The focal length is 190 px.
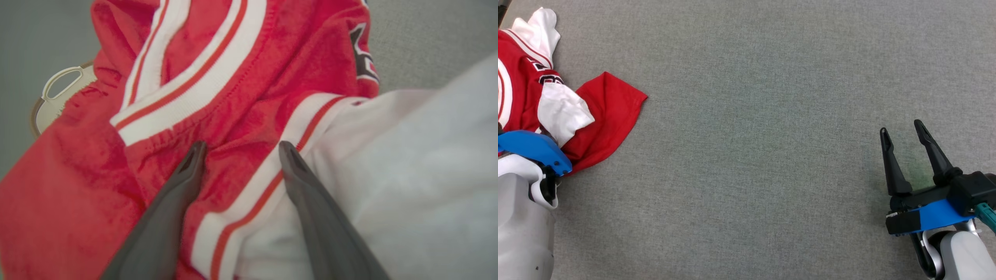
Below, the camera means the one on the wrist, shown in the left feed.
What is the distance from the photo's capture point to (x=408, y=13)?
6.23 inches

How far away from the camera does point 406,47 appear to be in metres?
0.139

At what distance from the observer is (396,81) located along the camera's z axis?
0.412 ft

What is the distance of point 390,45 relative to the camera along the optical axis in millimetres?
141

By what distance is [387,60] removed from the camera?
5.31 inches

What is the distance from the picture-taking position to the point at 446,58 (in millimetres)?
130

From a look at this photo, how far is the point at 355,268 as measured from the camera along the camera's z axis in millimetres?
50

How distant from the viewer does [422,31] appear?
14.5 centimetres

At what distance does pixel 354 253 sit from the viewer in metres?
0.053
